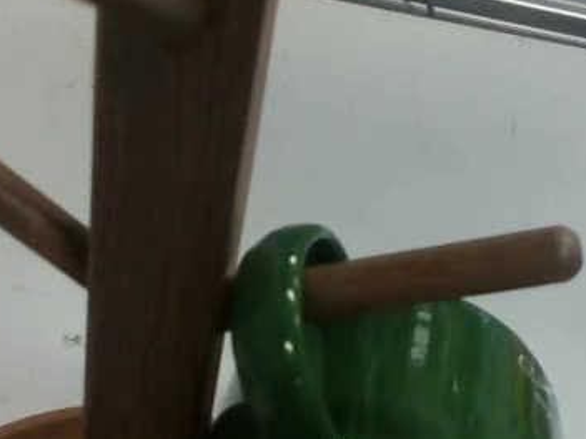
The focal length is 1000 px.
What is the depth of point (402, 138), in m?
0.518
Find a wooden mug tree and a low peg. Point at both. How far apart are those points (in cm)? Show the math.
Wooden mug tree: pixel (163, 256), depth: about 16.8 cm
Low peg: pixel (445, 276), depth: about 17.2 cm
Gap across the image: about 4.8 cm
Depth gap = 17.2 - 16.8 = 0.4 cm
Distance = sqrt(gap across the image^2 + depth gap^2) = sqrt(4.8^2 + 0.4^2) = 4.8 cm
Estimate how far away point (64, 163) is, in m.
0.453
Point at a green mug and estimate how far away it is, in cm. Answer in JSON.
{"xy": [438, 396], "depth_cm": 19.0}
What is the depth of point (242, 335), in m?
0.180
